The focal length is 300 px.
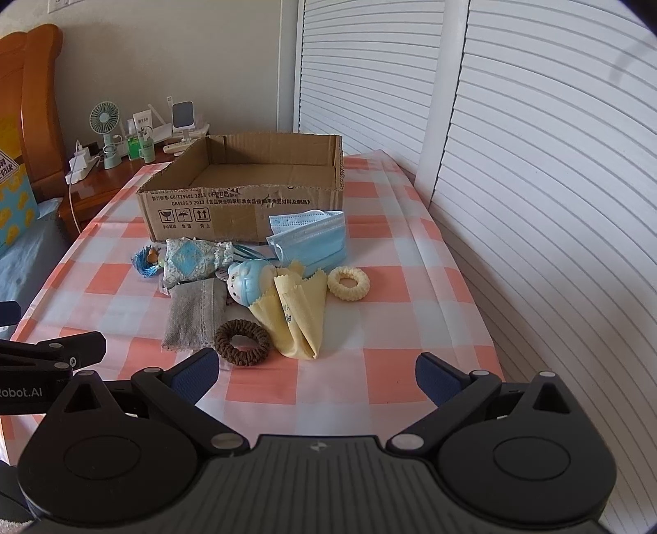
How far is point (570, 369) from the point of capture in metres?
0.30

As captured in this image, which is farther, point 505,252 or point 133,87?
point 133,87

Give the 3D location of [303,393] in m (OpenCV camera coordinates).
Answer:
(-0.010, 0.087, 0.229)

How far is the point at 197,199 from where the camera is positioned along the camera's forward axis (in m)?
0.32

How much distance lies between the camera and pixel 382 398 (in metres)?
0.23

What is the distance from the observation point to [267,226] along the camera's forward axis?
34.8cm

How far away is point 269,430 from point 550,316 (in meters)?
0.38

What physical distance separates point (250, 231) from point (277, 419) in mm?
221

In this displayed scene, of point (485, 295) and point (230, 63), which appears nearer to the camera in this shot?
point (485, 295)

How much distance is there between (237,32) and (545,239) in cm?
109.8

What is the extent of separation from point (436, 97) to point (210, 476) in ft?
1.76

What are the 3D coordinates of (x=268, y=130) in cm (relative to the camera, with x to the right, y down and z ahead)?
(-19.0, -59.8, 109.6)

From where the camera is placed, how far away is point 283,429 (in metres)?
0.20

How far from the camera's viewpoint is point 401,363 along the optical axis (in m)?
0.25

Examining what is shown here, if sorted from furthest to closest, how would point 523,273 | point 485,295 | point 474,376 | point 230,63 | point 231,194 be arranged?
point 230,63 → point 485,295 → point 523,273 → point 231,194 → point 474,376

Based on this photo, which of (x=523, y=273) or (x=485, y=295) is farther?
(x=485, y=295)

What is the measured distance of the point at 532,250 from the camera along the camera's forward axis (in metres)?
0.34

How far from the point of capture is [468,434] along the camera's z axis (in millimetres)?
54

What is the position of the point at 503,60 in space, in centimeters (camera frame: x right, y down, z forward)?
(24.9, -29.5, 26.7)

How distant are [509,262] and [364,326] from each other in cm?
26.5

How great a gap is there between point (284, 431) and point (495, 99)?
0.46 m

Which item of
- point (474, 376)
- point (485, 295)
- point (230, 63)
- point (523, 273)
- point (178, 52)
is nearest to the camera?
point (474, 376)

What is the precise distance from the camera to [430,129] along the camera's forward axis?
44.7cm
